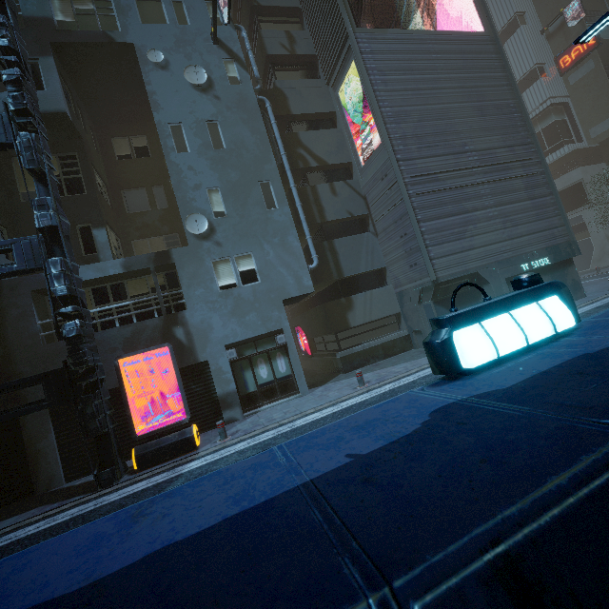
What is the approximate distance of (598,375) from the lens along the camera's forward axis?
57.2 inches

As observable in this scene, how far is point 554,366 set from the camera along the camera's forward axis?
1.73 m

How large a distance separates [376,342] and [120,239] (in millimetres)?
13767

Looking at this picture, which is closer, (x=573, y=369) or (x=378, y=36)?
(x=573, y=369)

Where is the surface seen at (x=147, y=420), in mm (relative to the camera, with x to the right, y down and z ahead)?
(-5526, 4082, 10750)

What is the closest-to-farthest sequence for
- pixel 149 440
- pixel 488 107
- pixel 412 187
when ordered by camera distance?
pixel 149 440 < pixel 412 187 < pixel 488 107

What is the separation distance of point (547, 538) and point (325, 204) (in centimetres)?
1596

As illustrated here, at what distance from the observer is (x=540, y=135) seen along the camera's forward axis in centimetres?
3300

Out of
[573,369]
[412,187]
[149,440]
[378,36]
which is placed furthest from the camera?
[378,36]

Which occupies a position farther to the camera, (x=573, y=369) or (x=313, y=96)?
(x=313, y=96)

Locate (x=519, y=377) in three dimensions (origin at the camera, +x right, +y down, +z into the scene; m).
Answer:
(1.22, 0.41, 1.74)

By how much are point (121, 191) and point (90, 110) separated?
3.97m

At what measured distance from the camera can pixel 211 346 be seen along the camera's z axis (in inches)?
457

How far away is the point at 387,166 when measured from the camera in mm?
13969

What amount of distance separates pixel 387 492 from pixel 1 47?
51.6 ft

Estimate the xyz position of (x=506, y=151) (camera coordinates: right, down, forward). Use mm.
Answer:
(10340, -7809, 15570)

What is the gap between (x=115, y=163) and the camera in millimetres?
16031

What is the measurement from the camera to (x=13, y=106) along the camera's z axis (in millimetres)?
9109

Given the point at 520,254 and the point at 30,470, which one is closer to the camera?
the point at 30,470

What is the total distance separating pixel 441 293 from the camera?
13.8 m

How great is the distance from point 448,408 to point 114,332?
39.0 ft

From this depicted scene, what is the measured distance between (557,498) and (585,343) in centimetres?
163

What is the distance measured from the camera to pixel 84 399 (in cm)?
841
